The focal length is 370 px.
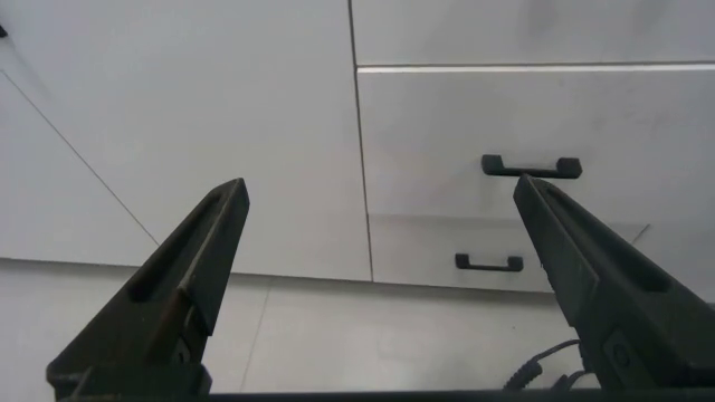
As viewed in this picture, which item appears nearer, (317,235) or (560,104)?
(560,104)

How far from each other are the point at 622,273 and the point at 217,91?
39.3cm

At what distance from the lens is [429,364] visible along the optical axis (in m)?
0.716

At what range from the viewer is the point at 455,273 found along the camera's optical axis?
63.4 cm

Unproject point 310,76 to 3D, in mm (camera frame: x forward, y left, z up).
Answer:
(366, 45, 129)

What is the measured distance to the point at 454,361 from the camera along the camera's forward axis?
715 mm

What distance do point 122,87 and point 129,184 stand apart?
17.9cm

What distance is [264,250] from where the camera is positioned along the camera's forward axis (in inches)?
24.93

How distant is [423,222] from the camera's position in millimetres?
532

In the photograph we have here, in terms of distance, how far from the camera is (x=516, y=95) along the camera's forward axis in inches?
14.08

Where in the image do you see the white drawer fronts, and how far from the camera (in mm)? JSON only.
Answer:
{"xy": [504, 112], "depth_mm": 374}

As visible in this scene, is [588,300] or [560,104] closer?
[588,300]

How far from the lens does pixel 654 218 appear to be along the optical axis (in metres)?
0.474

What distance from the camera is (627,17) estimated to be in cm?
29.6

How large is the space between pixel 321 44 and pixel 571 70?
9.13 inches

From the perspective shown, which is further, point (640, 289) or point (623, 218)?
point (623, 218)

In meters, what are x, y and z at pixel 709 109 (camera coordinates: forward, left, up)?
(0.349, -0.344, 0.093)

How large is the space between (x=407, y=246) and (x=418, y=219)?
0.243 feet
